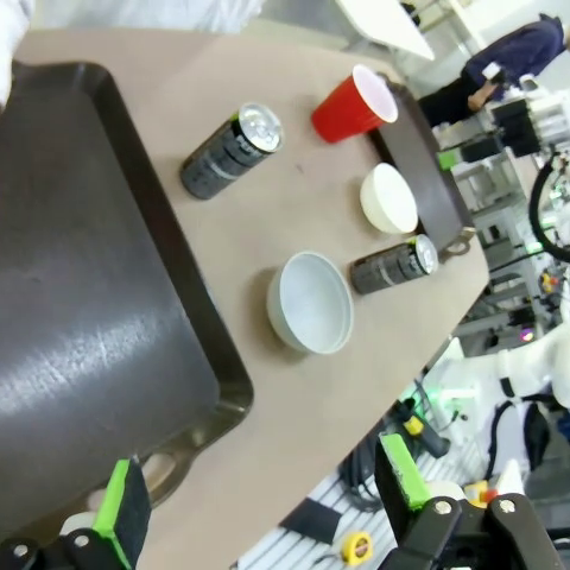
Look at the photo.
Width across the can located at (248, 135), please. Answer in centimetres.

The can located at (248, 135) is roughly 4.7 centimeters across.

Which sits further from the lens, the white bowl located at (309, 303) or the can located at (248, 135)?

Between the can located at (248, 135) and the white bowl located at (309, 303), the more distant from the lens is the white bowl.

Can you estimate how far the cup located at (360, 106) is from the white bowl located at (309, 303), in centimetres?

The vector from the white bowl located at (309, 303) to the cup located at (360, 106) has a length of 28.8 centimeters.

